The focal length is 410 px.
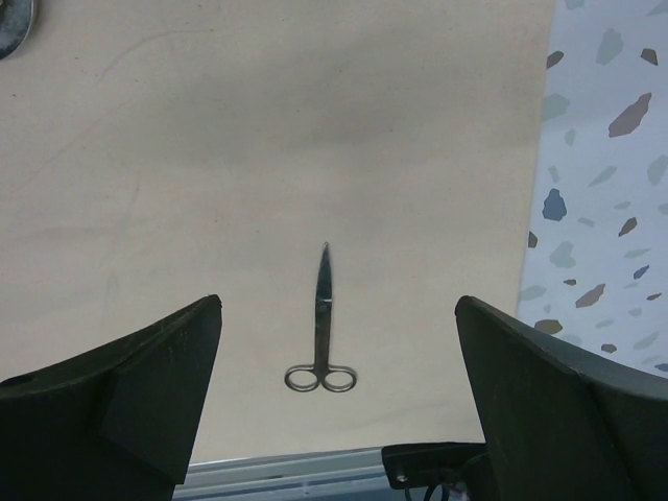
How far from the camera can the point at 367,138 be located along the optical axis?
19.3 centimetres

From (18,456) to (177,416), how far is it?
0.180ft

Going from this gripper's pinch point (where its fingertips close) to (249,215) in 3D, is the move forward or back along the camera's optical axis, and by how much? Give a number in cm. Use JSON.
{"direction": "forward", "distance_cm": 6.7}

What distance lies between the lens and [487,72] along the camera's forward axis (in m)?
0.18

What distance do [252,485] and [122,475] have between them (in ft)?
1.22

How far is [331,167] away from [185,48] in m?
0.08

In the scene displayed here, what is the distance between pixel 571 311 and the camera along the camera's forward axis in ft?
0.89

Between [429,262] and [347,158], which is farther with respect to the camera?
[429,262]

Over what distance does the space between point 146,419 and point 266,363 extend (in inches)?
7.91

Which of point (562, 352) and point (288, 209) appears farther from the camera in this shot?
point (288, 209)

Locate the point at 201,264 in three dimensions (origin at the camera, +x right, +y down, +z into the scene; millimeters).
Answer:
(-80, 4, 235)

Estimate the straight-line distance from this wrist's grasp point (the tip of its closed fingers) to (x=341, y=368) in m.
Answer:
0.16

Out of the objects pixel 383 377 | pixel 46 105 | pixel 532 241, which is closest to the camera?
pixel 46 105

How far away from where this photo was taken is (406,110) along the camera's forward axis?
18.5cm

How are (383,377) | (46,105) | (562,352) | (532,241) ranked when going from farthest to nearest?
(383,377) > (532,241) > (46,105) > (562,352)

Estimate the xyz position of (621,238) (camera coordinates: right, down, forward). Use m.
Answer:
(0.162, -0.011, 0.235)

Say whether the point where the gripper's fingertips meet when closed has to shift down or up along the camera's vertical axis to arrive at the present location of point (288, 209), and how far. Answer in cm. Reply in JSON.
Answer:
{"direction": "up", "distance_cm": 4.3}

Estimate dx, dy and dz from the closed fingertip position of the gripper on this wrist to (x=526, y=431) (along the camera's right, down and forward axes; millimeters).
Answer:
(44, 23, -55)

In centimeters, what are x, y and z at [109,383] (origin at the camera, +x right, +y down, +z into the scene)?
(-4.5, 2.4, 7.8)

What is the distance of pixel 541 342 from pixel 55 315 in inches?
10.97

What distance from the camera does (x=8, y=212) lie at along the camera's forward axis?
0.21m

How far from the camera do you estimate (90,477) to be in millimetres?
73

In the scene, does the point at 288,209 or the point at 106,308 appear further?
the point at 106,308

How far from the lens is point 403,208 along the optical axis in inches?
8.52

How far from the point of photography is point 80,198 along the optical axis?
207mm

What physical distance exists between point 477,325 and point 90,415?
0.339ft

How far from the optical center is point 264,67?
0.17 meters
